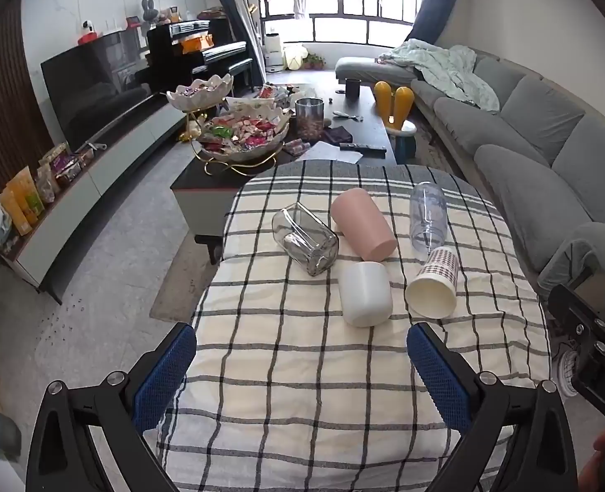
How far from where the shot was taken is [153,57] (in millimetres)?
1603

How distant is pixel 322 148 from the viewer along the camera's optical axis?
0.791 meters

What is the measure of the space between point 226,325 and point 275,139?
522 mm

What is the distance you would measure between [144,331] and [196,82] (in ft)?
2.980

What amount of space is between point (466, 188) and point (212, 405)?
65.9cm

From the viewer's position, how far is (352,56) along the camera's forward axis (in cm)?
358.1

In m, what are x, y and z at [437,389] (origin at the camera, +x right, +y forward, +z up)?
(0.049, 0.071, -0.051)

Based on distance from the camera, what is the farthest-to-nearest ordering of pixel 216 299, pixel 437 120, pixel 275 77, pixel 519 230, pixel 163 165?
pixel 275 77
pixel 163 165
pixel 437 120
pixel 519 230
pixel 216 299

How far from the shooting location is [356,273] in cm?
30.9

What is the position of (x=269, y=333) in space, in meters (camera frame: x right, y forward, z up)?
(-0.043, 0.321, -0.114)

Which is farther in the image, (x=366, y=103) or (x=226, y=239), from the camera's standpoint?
(x=366, y=103)

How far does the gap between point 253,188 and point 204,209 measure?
1.015 ft

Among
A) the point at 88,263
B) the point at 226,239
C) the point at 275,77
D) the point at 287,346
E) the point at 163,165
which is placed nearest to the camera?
the point at 287,346

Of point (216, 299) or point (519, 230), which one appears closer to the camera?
point (216, 299)

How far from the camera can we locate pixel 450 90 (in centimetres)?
143.8

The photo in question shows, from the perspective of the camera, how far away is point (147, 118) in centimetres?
142.2

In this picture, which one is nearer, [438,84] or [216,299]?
[216,299]

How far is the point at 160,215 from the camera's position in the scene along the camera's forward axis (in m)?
1.261

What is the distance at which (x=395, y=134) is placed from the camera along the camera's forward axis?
1.302m

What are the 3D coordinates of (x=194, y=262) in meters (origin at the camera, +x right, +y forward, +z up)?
(-0.466, 1.033, -0.069)

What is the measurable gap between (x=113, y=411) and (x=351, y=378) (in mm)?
283

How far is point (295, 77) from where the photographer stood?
10.789 feet

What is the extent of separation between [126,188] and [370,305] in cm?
186.5
